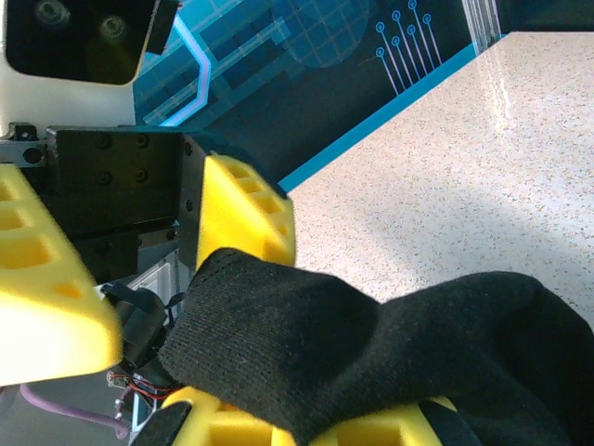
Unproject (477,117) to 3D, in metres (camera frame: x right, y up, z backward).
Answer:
(0.272, 0.166, -0.547)

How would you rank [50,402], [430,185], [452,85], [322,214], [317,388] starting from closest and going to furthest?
1. [317,388]
2. [50,402]
3. [430,185]
4. [322,214]
5. [452,85]

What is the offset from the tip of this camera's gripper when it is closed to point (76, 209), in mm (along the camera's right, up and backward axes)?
(-90, 41, -50)

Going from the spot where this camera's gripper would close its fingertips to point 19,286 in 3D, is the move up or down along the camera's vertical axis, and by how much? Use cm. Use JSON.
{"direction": "up", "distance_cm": 2.2}

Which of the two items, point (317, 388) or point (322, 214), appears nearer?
point (317, 388)

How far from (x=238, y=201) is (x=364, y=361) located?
9.2 centimetres

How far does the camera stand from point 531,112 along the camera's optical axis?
49.2 cm

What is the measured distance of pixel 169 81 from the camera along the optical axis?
0.61 meters

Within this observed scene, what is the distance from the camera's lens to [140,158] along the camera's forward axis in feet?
0.51

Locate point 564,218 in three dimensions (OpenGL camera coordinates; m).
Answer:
(0.266, 0.008, -0.359)

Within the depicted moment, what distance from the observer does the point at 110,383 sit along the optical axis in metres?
0.45

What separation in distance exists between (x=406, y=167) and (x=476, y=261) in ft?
0.70

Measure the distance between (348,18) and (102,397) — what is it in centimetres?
74.8

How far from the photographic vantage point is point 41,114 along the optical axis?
0.443ft

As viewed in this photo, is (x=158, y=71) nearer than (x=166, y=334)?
No

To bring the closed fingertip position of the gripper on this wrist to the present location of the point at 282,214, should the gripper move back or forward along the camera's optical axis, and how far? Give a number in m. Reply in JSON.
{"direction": "forward", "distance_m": 0.053}

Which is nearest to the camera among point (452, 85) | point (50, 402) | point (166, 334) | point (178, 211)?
point (178, 211)

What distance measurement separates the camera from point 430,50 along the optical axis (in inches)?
28.59

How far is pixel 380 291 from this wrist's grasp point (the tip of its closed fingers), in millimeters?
338

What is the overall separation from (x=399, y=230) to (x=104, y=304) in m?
0.42

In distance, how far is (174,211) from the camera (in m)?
0.18

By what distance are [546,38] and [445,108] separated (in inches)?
7.94

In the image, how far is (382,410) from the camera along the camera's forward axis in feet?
0.20

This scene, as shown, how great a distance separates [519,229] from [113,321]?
15.91 inches

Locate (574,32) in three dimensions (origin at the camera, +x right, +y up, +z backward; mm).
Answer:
(436, 306, -570)

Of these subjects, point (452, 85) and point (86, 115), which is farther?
point (452, 85)

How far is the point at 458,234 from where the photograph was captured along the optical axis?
1.356 feet
